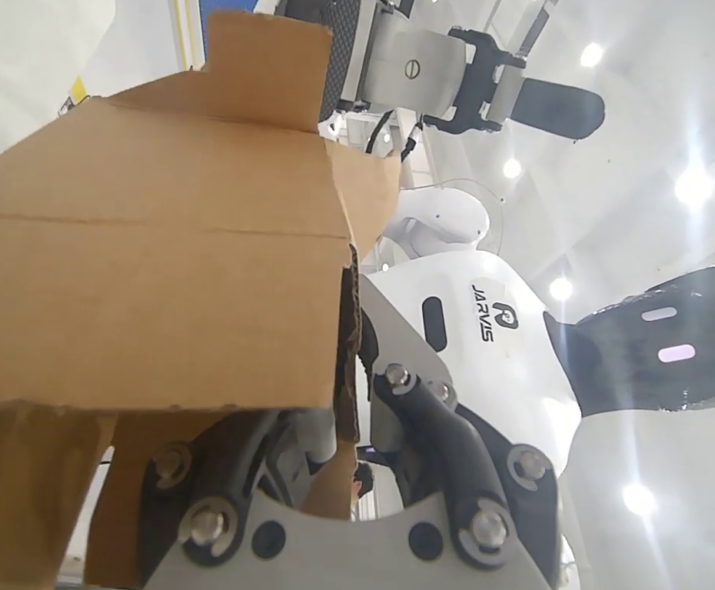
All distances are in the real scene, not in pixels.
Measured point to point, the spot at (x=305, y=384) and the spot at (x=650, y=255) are 496.5 centimetres apart.
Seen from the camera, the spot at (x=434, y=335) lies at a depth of 41.0 centimetres.
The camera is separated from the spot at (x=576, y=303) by 452.6 centimetres.
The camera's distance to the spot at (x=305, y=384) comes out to 6.1 centimetres.
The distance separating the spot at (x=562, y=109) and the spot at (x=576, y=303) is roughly 508.7 centimetres.
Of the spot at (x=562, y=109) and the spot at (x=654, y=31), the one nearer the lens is the spot at (x=562, y=109).
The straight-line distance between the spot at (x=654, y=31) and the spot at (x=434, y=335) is 513.3 centimetres.
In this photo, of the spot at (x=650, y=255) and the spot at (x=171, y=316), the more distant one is the spot at (x=650, y=255).
